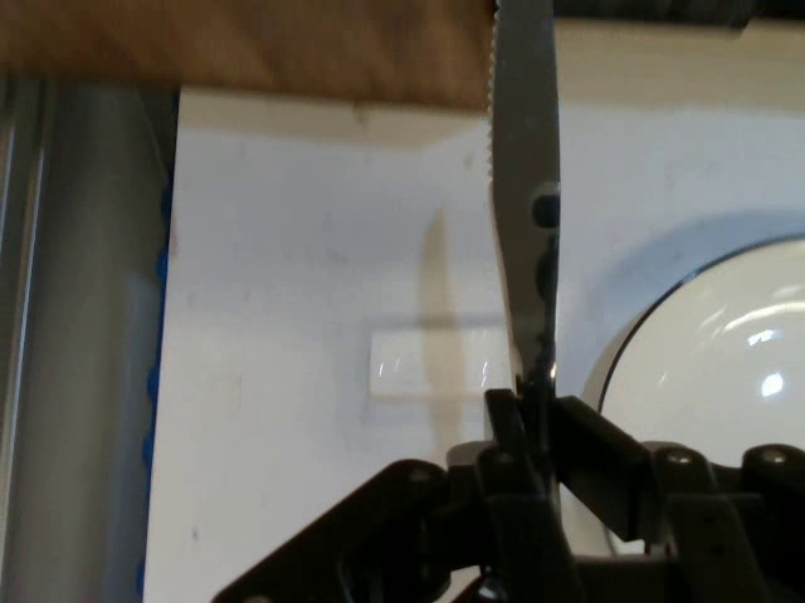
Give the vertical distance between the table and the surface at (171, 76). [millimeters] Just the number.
18
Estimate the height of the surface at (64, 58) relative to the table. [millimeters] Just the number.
35
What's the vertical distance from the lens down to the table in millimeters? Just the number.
368
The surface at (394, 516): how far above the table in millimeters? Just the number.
247
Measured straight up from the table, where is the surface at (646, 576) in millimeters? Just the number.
255
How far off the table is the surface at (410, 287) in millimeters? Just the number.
0
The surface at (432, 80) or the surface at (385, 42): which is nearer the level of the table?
surface at (432, 80)
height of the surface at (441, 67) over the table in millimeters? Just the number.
48
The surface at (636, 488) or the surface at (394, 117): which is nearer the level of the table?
surface at (394, 117)
